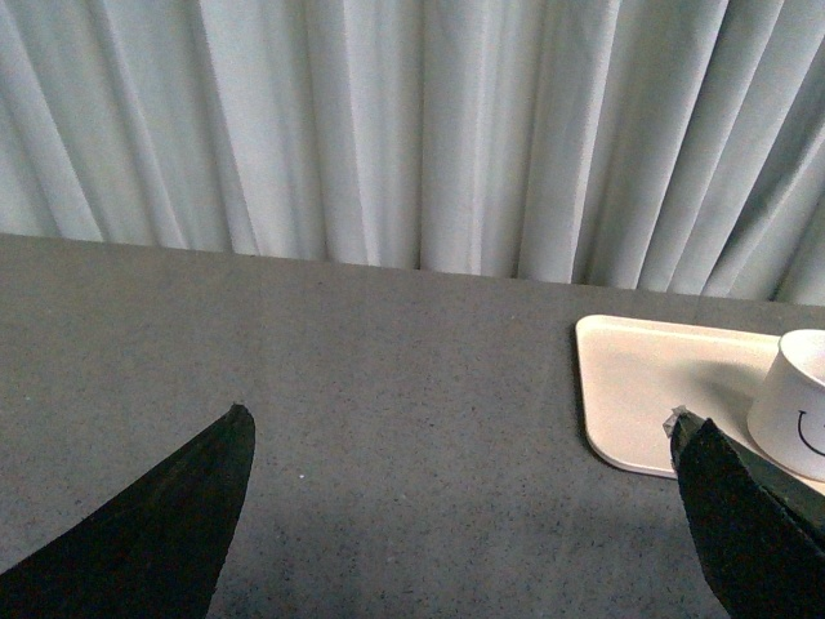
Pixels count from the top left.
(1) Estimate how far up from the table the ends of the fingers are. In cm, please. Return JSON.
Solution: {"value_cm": 23}
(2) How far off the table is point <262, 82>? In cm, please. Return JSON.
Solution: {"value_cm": 24}
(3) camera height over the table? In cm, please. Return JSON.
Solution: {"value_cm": 30}
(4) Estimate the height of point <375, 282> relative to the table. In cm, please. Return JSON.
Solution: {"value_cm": 0}
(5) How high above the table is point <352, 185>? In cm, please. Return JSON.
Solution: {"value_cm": 12}
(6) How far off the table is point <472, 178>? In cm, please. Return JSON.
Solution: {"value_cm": 14}
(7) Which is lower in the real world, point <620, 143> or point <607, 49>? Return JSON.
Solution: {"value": "point <620, 143>"}
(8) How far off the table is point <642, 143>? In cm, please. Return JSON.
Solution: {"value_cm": 19}
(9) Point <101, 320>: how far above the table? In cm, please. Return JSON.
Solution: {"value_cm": 0}
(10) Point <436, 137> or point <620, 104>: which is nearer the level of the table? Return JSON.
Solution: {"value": "point <436, 137>"}
